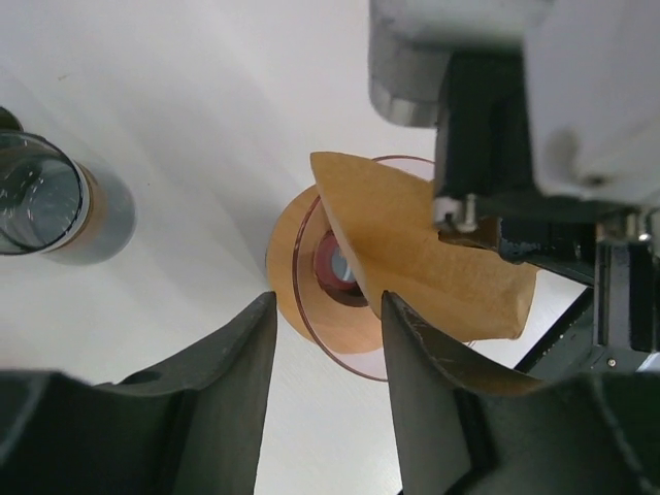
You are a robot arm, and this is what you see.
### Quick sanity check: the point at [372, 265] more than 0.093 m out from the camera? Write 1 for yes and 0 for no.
1

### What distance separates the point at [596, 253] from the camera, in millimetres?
Depth: 85 mm.

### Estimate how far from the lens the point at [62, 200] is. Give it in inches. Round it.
Approximately 14 in.

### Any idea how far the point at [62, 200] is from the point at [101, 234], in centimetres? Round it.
The distance is about 4 cm.

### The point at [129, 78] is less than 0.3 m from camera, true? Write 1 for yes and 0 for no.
0

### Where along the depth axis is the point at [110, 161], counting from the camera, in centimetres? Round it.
Its depth is about 36 cm.

